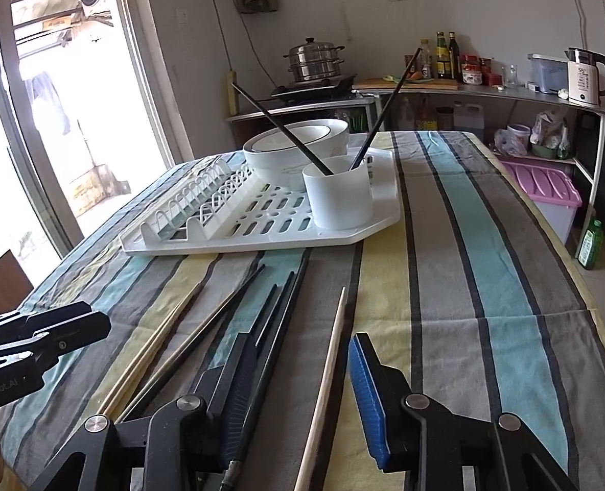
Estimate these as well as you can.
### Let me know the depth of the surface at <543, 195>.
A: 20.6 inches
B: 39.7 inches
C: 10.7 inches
B: 39.7 inches

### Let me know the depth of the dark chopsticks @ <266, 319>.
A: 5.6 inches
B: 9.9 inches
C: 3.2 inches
B: 9.9 inches

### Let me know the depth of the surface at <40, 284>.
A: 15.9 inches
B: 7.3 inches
A: 15.9 inches

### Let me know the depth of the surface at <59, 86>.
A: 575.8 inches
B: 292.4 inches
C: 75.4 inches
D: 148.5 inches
C: 75.4 inches

